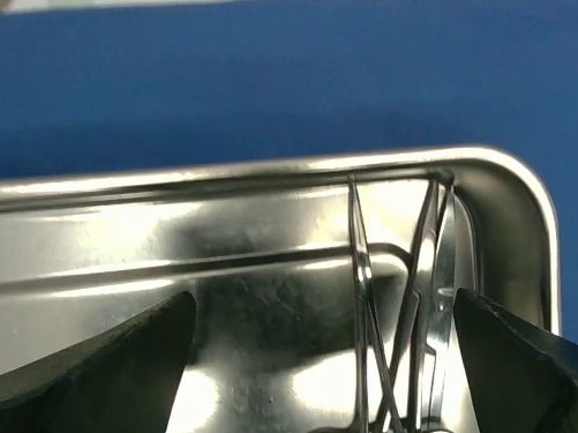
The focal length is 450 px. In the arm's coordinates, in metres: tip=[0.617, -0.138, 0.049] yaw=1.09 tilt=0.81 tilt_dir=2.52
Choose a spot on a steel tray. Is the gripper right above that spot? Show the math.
Steel tray: at (77, 254)
Spot straight below the gripper: (317, 283)
Gap right in the image ≈ -0.087 m
Gap up in the image ≈ 0.011 m
Image right, in the arm's axes = (cos(yaw), sin(yaw)) = (cos(1.09), sin(1.09)) = (0.462, 0.887)
Image up, in the arm's axes = (-sin(yaw), cos(yaw)) = (-0.887, 0.462)
Move = gap right × image right + gap up × image up = -0.087 × (0.462, 0.887) + 0.011 × (-0.887, 0.462) = (-0.050, -0.072) m
Target = tip + move = (0.617, -0.138) + (-0.050, -0.072) = (0.567, -0.210) m
Distance to move = √((-0.050)² + (-0.072)²) = 0.088 m
Lined up (within 0.02 m)? 0.088 ≥ 0.02, so no
